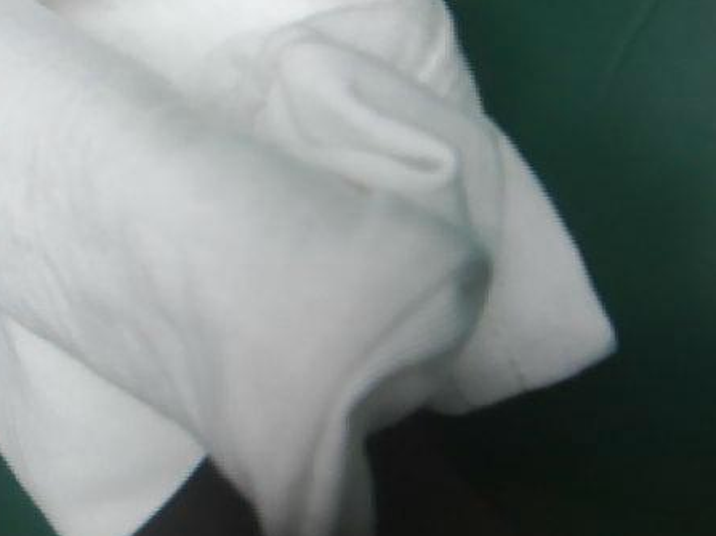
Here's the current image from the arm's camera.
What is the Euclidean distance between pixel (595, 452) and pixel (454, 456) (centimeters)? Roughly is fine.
Around 2 centimeters, point to point.
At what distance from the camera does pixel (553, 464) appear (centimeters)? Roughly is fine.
Approximately 12 centimeters.
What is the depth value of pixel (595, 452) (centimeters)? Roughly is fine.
Roughly 11 centimeters from the viewpoint.
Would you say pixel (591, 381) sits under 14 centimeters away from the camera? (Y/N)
Y.
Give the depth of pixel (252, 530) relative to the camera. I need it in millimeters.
The camera is 77 millimeters from pixel (252, 530).
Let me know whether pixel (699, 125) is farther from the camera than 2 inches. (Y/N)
Y.
